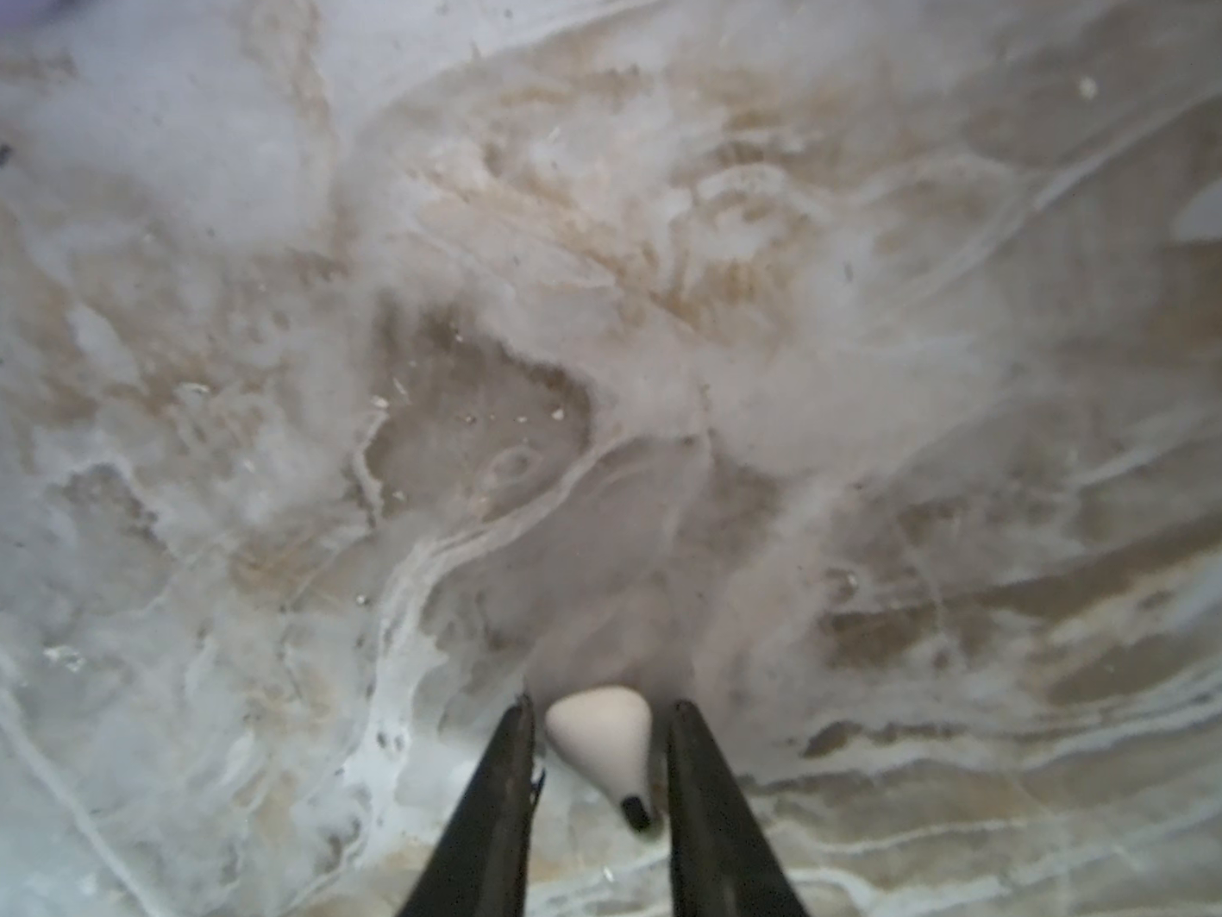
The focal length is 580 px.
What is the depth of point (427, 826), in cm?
10.6
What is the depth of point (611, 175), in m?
0.08
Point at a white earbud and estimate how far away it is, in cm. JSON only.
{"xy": [598, 725], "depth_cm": 9.3}
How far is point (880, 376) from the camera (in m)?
0.08
